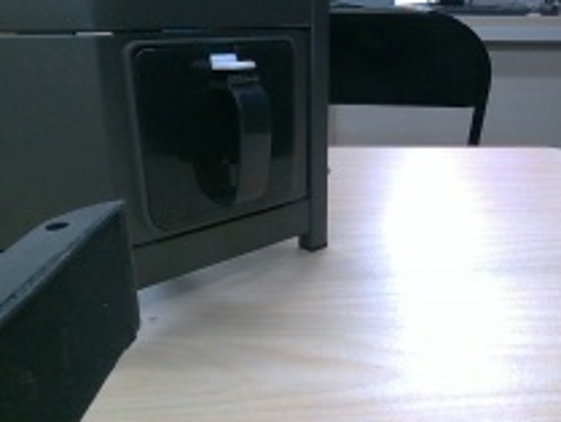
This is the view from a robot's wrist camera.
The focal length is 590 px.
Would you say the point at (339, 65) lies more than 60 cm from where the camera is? yes
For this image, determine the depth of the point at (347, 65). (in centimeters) About 93.0 cm from the camera.
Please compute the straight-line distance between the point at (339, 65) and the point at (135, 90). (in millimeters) Roughly 819 mm.
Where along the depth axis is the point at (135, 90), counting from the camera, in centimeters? Depth: 15.8 cm.
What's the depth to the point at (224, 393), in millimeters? I'd say 146 mm.
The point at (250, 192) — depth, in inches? Its depth is about 6.8 in.
